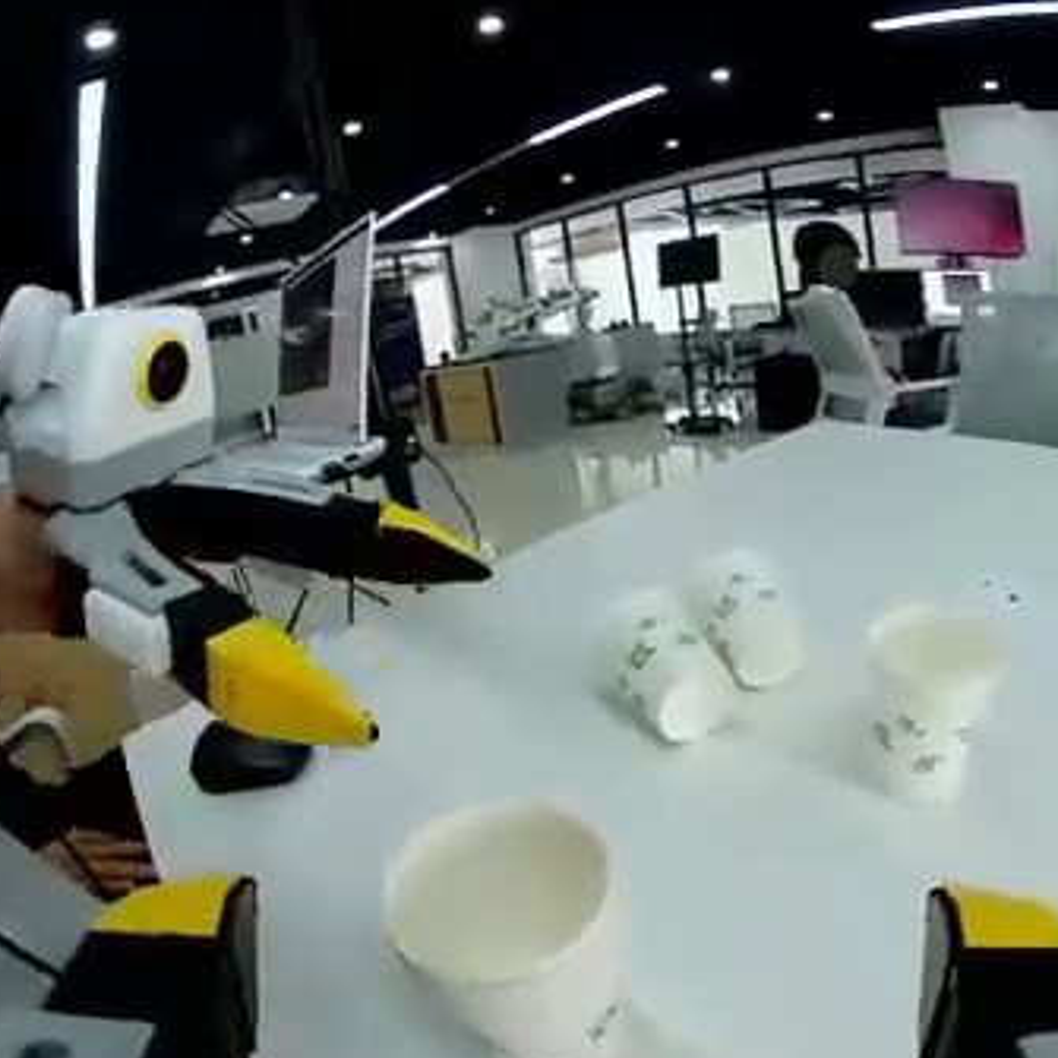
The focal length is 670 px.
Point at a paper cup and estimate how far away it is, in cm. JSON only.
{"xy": [740, 604], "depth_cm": 42.8}
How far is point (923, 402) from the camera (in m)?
2.10
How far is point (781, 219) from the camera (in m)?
4.97
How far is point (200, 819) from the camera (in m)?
0.37
